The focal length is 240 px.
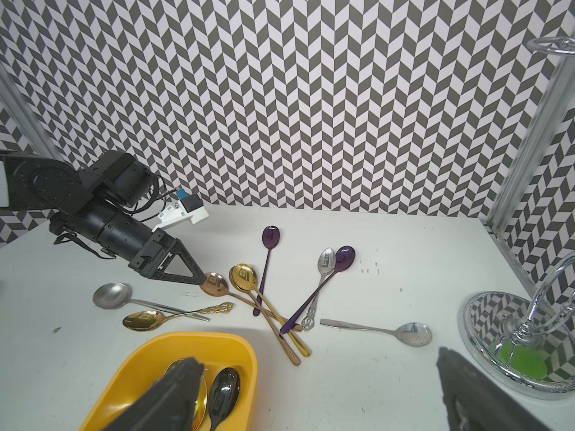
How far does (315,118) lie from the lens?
0.540 meters

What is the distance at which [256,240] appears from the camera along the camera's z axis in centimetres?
56.0

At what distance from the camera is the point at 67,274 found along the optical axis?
1.645 ft

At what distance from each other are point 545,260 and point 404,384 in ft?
1.256

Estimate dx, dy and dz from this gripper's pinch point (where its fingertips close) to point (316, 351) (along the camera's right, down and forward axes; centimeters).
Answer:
(3.4, 13.6, 26.3)

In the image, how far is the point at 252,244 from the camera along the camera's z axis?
0.551 metres

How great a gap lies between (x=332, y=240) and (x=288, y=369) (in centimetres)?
28.5

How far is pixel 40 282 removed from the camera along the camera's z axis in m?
0.487

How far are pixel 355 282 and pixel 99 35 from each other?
2.312 ft

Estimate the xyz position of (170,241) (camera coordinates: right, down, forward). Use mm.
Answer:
(-168, 37, 359)

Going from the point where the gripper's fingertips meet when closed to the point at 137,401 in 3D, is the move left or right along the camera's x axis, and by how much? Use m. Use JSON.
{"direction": "left", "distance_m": 0.052}

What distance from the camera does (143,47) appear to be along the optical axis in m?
0.530

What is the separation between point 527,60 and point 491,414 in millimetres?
609

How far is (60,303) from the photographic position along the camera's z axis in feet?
1.460

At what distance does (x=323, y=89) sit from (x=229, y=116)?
220 millimetres

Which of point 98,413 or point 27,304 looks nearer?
point 98,413

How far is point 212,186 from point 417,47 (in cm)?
55.0

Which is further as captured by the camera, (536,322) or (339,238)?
(339,238)

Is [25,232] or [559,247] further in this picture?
[25,232]

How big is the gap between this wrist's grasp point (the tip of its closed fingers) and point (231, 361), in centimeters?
28.9

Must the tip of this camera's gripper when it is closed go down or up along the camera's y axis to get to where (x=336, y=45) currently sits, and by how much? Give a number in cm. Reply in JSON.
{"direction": "up", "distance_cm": 35.5}

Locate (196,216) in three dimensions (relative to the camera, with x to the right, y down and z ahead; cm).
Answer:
(-14.5, 0.2, 39.7)

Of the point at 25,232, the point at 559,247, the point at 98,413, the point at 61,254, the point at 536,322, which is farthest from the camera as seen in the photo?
the point at 25,232

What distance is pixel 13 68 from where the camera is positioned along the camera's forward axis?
2.019 feet

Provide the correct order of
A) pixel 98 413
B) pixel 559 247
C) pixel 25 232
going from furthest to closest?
pixel 25 232 → pixel 559 247 → pixel 98 413

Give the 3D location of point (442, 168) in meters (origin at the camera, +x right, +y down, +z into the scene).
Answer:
(0.360, -0.100, 0.547)

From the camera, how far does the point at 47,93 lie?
0.632 metres
